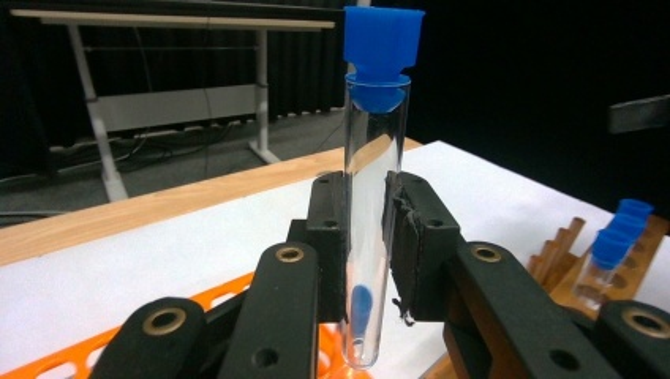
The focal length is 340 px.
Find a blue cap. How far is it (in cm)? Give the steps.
Location: (607, 251)
Edge pixels: (600, 267), (617, 233)
Apparent span = √((617 − 600)² + (267 − 233)²) = 38 px
True span ≈ 2.2 cm
Distance from the camera = focal length × true span / apparent span = 340 × 2.2 / 38 = 19.7 cm
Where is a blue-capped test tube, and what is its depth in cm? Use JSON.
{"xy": [383, 29], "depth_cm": 5.8}
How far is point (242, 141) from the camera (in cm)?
211.8
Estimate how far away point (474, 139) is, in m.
1.118
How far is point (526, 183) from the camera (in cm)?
53.3
